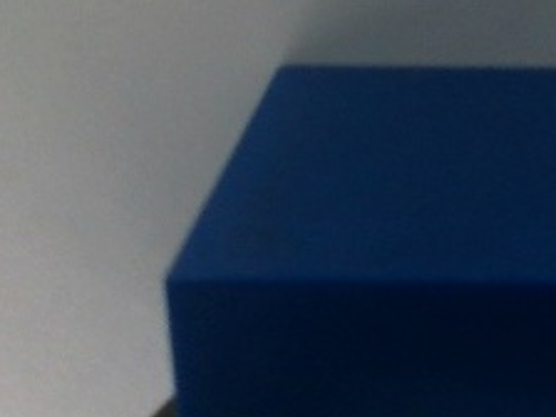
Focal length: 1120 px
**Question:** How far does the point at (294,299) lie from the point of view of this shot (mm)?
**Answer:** Approximately 85 mm

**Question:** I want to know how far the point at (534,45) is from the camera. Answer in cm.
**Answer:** Approximately 12.3 cm

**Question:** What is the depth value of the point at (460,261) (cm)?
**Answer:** Approximately 8.6 cm

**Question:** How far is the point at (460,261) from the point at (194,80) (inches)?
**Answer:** Approximately 2.2 in

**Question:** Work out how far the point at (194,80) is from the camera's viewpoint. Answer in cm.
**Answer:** Approximately 13.3 cm

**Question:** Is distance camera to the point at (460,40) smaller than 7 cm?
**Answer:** No

